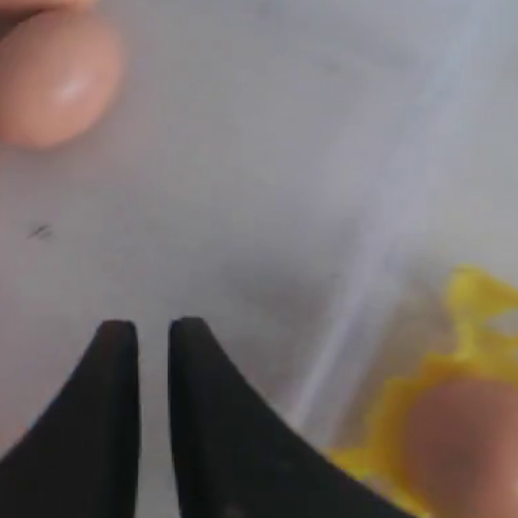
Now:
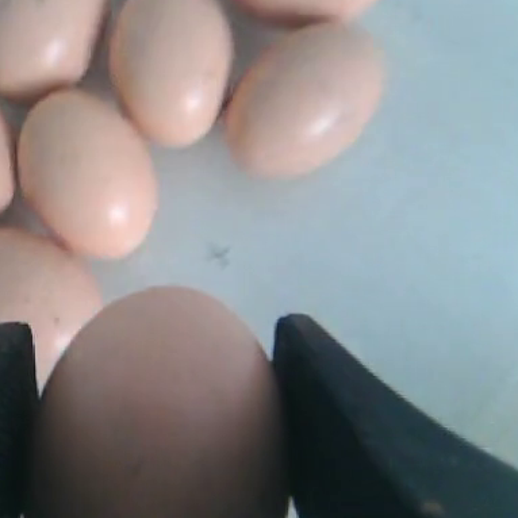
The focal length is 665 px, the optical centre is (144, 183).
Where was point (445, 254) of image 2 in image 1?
[246, 197]
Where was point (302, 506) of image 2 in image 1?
on the gripper
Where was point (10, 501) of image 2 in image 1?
on the gripper
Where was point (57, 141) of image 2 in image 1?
out of view
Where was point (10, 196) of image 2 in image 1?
out of view
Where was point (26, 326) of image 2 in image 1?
on the gripper
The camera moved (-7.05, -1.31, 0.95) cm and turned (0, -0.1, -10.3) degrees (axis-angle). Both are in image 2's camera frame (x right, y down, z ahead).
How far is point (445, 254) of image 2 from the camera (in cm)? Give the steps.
Same point in image 1: (246, 197)
Lens distortion: small
Corrected for the turn = (246, 197) rotated by (0, 0.1, 10.3) degrees = (243, 215)
Parallax in x = 243 - 445 = -202 px
Pixels from centre = 243 - 144 = 99 px
Depth = (focal length * move right - pixels from centre * move ahead) / parallax = (665 * (-7.05) - 99 * 0.95) / (-202) = (-4688.25 - 94.05) / (-202) = -4782.3 / (-202) = 23.7 cm
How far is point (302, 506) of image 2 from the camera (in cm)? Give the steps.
Same point in image 1: it moves with the camera, so can't triangulate
Depth: about 10.3 cm
